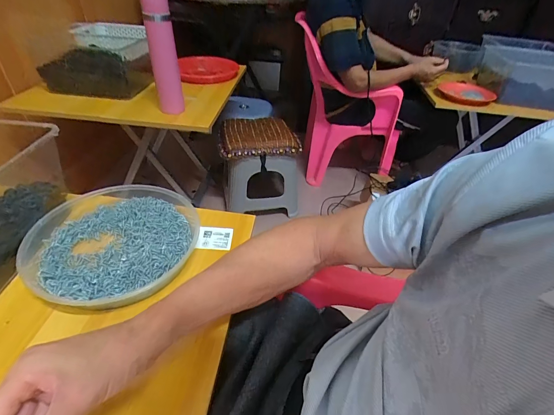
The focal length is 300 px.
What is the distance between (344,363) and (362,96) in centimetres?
111.3

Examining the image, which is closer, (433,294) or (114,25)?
(433,294)

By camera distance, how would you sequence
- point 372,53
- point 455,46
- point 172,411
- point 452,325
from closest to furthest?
point 452,325 < point 172,411 < point 372,53 < point 455,46

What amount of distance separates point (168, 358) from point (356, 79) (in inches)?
43.58

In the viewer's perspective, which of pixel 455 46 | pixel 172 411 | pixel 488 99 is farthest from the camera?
pixel 455 46

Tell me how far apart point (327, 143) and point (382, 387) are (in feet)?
4.000

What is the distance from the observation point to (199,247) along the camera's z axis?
48.7 centimetres

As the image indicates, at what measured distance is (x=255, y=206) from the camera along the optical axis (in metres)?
1.244

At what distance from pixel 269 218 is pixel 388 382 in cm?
105.2

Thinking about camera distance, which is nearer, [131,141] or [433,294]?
[433,294]

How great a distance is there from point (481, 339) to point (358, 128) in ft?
3.933

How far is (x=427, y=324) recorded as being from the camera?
246mm

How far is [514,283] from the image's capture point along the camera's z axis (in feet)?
0.651

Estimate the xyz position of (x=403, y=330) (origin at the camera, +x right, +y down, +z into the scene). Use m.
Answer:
(0.114, 0.111, 0.275)

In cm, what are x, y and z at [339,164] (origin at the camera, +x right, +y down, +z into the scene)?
(33.5, -23.1, 164.3)

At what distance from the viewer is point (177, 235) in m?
0.477

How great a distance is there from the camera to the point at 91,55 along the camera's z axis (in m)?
0.898

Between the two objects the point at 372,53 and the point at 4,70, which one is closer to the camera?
the point at 4,70

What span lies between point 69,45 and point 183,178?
0.648m

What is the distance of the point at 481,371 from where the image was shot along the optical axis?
0.633 ft

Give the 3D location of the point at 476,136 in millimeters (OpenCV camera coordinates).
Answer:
(871, -310, 1329)

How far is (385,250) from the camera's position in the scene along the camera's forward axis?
0.311 m

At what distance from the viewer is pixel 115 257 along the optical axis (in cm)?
43.7
